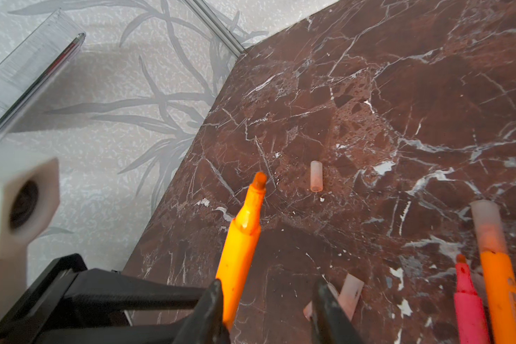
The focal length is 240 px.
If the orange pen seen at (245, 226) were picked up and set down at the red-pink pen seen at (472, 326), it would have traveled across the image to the right.
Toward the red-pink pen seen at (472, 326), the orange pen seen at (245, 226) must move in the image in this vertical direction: down.
